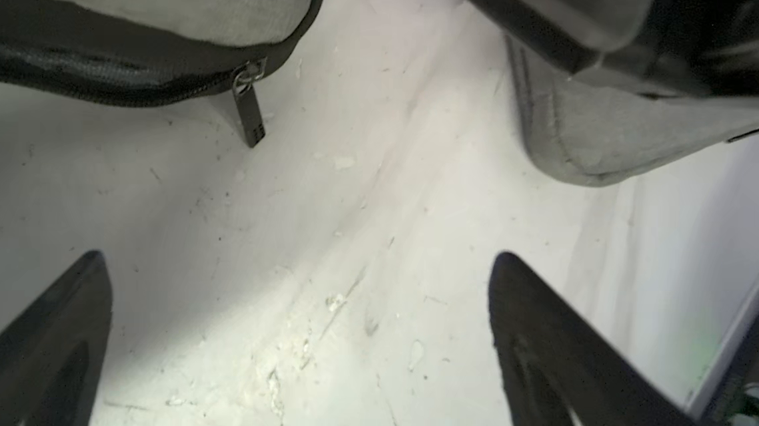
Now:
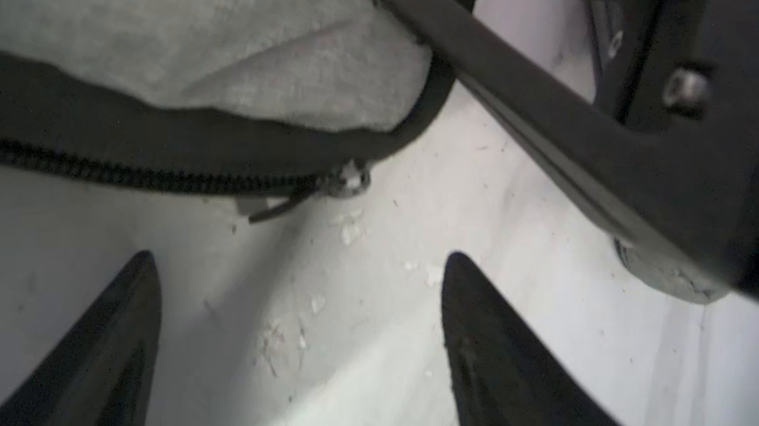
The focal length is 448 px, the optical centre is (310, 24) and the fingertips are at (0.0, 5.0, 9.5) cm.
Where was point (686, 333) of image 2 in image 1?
[611, 227]
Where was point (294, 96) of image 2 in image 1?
[216, 21]
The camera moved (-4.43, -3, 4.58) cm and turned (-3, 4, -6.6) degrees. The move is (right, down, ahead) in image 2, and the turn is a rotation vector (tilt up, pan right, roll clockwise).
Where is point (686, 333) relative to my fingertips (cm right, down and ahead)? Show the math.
Same point in image 1: (611, 227)
Lens distortion: small
Without the rotation = (611, 227) rotated by (3, -4, 6.6) degrees = (539, 221)
Shift in x = 539 - 686 = -147 px
Pixels from centre = 539 - 310 = 229 px
Depth = (focal length * move right - pixels from centre * move ahead) / shift = (448 * (-4.43) - 229 * 4.58) / (-147) = (-1984.64 - 1048.82) / (-147) = -3033.46 / (-147) = 20.6 cm
Right of the camera ≈ 17.4 cm
Down from the camera ≈ 13.4 cm
Offset = (right, down, depth) - fingertips = (17.4, 13.4, 20.6) - (0.0, 5.0, 9.5) = (17.4, 8.4, 11.1) cm
Would the fingertips close on that exact spot? no
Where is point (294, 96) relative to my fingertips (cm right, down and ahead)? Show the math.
Same point in image 1: (216, 21)
Lens distortion: small
Without the rotation = (216, 21) rotated by (3, -4, 6.6) degrees = (185, -16)
Shift in y = -16 - 96 = -112 px
Pixels from centre = -16 - 24 = -40 px
Depth = (focal length * move down - pixels from centre * move ahead) / shift = (448 * (-3) - (-40) * 4.58) / (-112) = (-1344 - (-183.2)) / (-112) = -1160.8 / (-112) = 10.4 cm
Right of the camera = (x - centre x) * depth / focal length = (294 - 310) * 10.4 / 448 = -0.4 cm
Down from the camera = (y - centre y) * depth / focal length = (96 - 24) * 10.4 / 448 = 1.7 cm
Offset = (right, down, depth) - fingertips = (-0.4, 1.7, 10.4) - (0.0, 5.0, 9.5) = (-0.4, -3.3, 0.9) cm
Would the fingertips close on that exact spot? no
